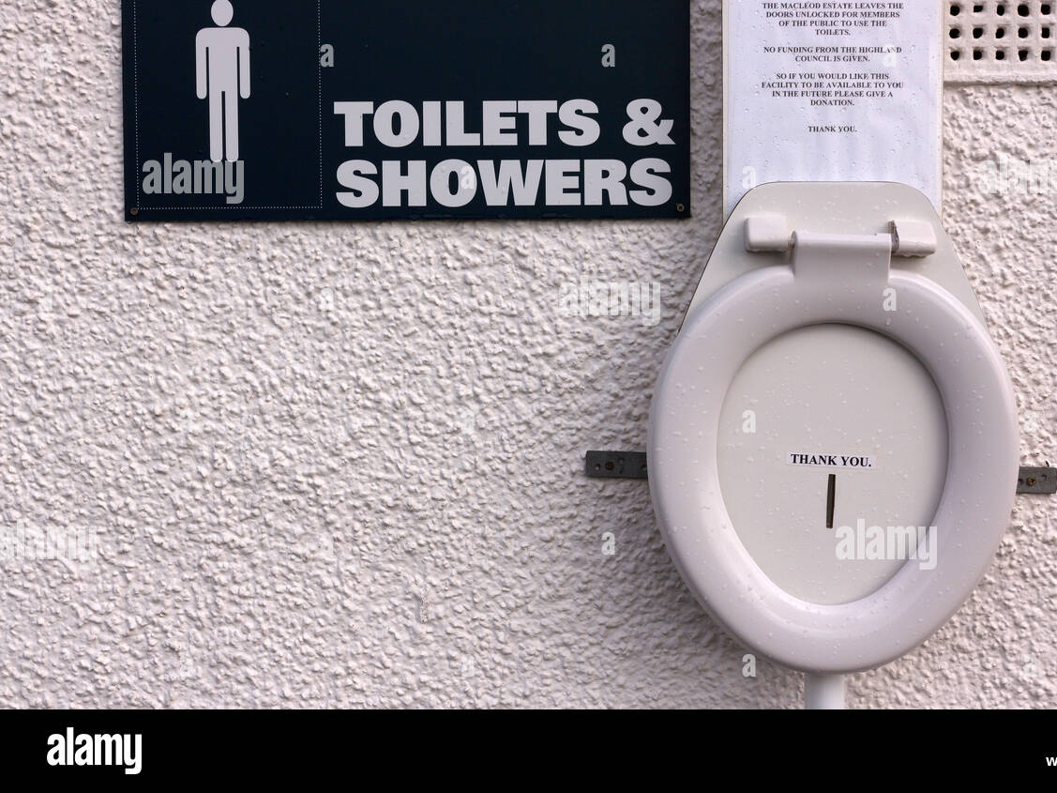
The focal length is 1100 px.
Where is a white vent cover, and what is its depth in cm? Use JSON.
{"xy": [1007, 14], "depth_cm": 111.7}
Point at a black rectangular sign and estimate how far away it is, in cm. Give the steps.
Location: (407, 74)
Edges: (125, 74), (686, 74)
Apparent size = 686 - 125 = 561 px
Real size ≈ 57.3 cm
Depth = focal length * real size / apparent size = 1100 * 57.3 / 561 = 112.4 cm
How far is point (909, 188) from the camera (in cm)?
108.4
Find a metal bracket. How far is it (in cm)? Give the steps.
Location: (639, 468)
Edges: (584, 461), (1056, 480)
Apparent size = sqrt((1056 - 584)^2 + (480 - 461)^2) = 472 px
Real size ≈ 48.3 cm
Depth = focal length * real size / apparent size = 1100 * 48.3 / 472 = 112.6 cm
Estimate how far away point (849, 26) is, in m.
1.091
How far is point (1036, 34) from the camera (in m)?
1.116
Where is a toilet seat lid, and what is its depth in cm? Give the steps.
Location: (970, 459)
Edges: (823, 671), (841, 236)
Apparent size = sqrt((841 - 823)^2 + (671 - 236)^2) = 435 px
Real size ≈ 41.2 cm
Depth = focal length * real size / apparent size = 1100 * 41.2 / 435 = 104.2 cm
